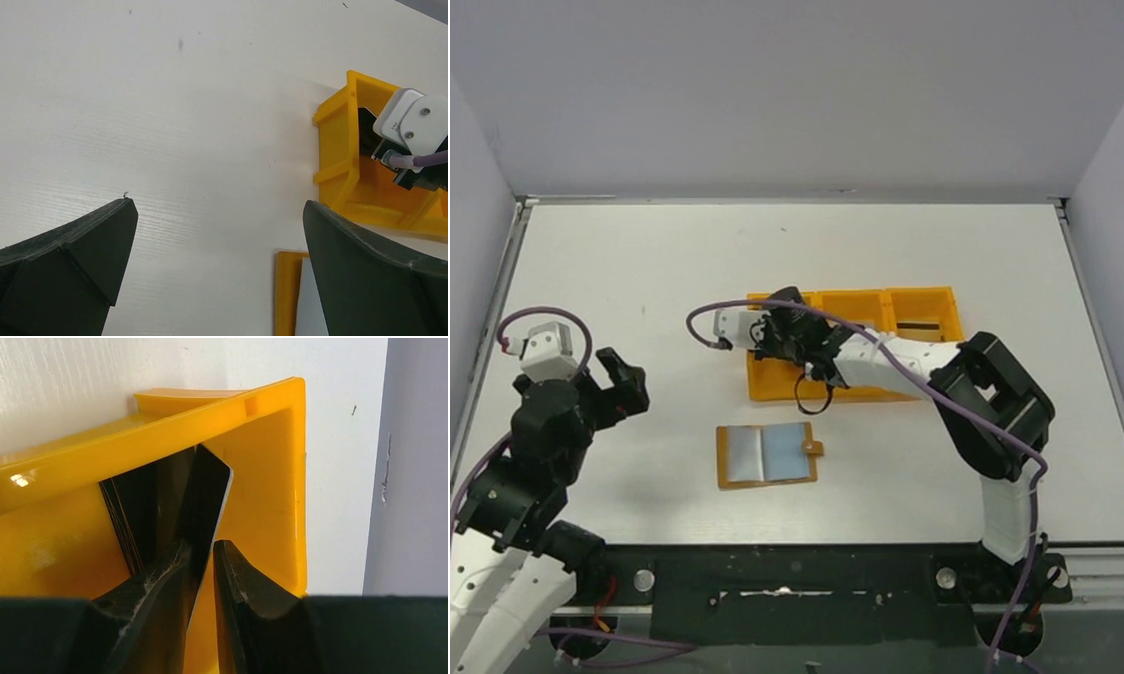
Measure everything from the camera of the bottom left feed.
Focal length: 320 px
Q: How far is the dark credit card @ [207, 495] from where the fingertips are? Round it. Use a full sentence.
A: The gap from the gripper tips to the dark credit card @ [207, 495] is around 0.03 metres.
